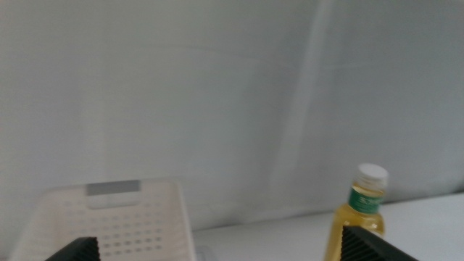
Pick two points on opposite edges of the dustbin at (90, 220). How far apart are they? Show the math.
Physical size ≈ 18.9 cm
Edge pixels: (30, 220), (188, 220)
Size in the image = 188 − 30 = 158 px
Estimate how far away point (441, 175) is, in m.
0.702
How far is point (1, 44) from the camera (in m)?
0.383
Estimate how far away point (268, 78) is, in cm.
50.0
